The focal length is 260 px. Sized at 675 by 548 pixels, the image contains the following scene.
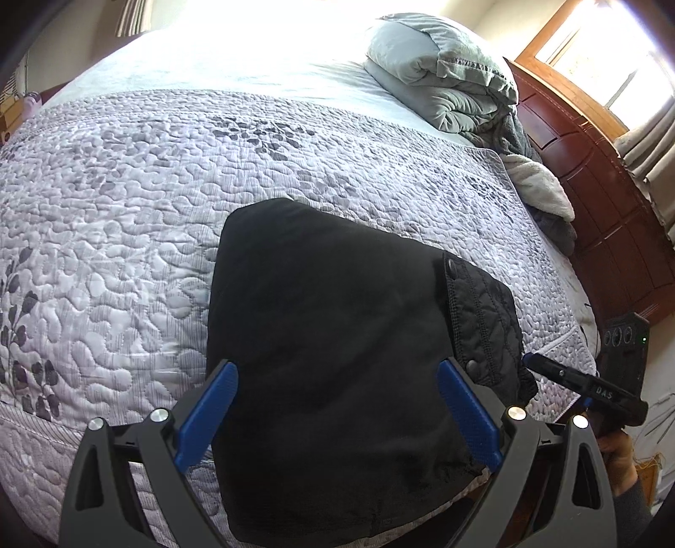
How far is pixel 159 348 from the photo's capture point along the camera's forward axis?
15.9 cm

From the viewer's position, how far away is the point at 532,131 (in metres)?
0.90

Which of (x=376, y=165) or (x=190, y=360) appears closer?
(x=190, y=360)

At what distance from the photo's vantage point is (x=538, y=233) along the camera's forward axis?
2.054 ft

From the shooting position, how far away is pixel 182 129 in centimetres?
29.6

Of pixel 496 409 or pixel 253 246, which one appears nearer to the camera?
pixel 496 409

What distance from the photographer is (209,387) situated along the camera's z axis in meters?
0.09

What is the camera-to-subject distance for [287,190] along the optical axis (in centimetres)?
29.7

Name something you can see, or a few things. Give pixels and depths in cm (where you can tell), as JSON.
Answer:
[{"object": "wooden headboard", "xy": [611, 202]}, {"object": "folded grey duvet", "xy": [443, 76], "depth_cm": 61.4}, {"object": "quilted bedspread", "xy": [126, 202], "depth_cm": 19.9}]

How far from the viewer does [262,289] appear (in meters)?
0.15

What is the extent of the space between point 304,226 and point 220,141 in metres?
0.27

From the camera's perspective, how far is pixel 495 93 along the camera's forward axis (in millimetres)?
674

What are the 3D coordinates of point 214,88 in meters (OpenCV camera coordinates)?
(-0.280, -0.450, 0.411)

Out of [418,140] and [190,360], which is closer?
[190,360]

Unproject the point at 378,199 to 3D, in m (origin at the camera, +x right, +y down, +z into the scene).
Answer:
(0.060, -0.126, 0.357)

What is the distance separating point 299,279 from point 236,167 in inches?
8.96

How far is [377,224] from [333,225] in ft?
0.54

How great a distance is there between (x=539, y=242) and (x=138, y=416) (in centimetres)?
93.1
